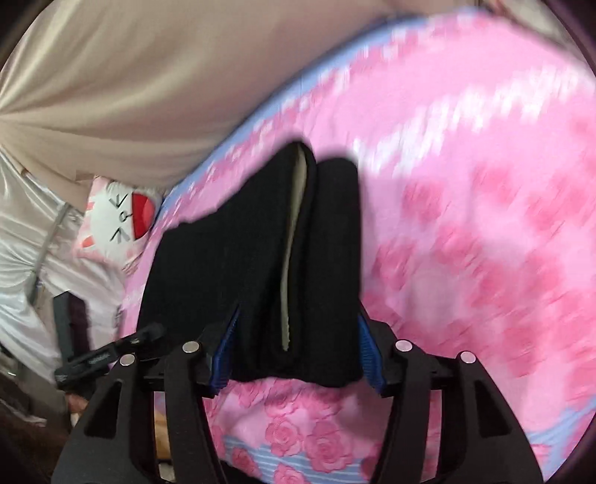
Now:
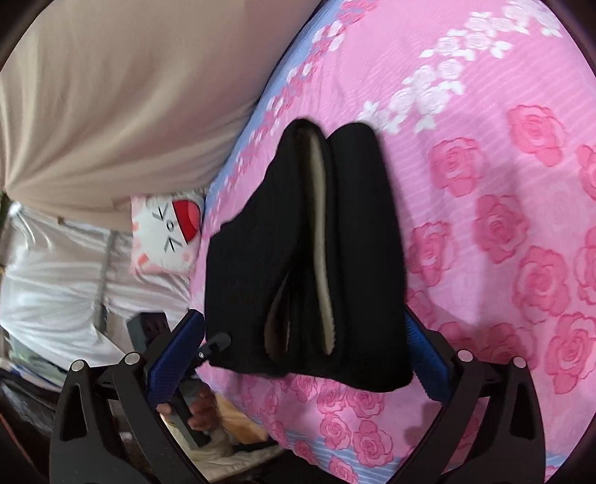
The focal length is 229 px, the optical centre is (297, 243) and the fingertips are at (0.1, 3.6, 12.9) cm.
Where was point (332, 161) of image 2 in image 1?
[316, 184]
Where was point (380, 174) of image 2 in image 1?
[355, 200]
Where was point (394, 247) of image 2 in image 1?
[355, 264]
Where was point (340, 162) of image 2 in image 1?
[322, 187]
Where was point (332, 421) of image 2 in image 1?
[281, 425]
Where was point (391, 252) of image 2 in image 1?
[351, 268]
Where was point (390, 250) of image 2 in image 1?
[351, 266]
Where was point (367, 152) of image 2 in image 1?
[347, 183]
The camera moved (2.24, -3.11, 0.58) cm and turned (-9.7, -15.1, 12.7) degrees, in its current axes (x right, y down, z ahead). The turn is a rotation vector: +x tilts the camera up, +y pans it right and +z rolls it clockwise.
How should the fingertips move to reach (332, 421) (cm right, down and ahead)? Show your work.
Same point in image 1: (281, 425)
Lens distortion: too large to triangulate
Depth by eye: about 12.8 cm
Right of the camera: about 2.6 cm
Down from the camera: about 13.0 cm
From the fingertips = (right, down, depth) - fingertips = (2.6, 13.0, 12.8) - (0.1, 3.6, 12.9) = (2.5, 9.4, -0.1) cm
Between the fingers? no
